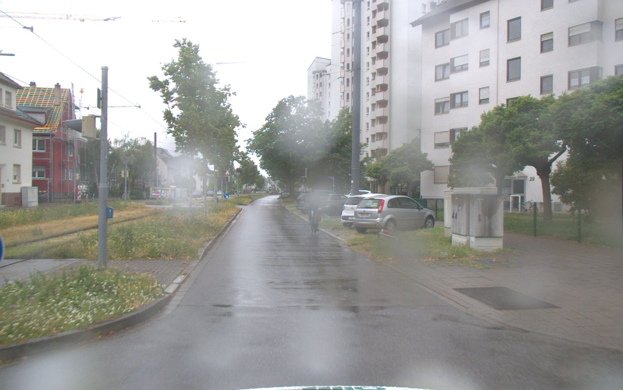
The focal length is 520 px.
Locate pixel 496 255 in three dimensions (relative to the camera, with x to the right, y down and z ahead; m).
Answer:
(4.30, 1.45, 12.53)

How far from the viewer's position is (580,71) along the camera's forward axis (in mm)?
33879

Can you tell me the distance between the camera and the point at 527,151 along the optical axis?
1969 centimetres

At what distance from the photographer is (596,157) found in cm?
1666

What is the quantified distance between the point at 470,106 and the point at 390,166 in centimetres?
779

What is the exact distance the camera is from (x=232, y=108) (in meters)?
29.8

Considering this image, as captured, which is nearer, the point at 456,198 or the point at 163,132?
the point at 456,198

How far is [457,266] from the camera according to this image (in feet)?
35.7

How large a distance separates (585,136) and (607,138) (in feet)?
8.70

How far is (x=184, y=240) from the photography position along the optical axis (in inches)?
492

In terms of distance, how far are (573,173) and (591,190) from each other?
110cm

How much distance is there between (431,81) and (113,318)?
42929 millimetres

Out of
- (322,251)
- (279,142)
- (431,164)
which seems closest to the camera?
(322,251)

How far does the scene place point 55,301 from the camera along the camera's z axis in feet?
19.2

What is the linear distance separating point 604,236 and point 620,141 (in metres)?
2.83

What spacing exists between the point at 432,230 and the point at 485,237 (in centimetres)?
422

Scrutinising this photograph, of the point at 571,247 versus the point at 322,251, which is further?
the point at 322,251

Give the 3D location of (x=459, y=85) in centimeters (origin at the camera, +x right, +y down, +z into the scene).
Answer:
(1147, -809, 4190)

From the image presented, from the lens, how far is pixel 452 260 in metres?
11.8

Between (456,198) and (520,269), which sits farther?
(456,198)

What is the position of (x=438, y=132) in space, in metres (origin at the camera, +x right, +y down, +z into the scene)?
(10.45, -4.84, 44.96)

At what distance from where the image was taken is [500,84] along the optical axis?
3879 centimetres

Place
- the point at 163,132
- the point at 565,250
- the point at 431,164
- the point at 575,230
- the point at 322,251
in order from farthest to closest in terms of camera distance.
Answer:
the point at 431,164 > the point at 322,251 > the point at 163,132 > the point at 575,230 > the point at 565,250
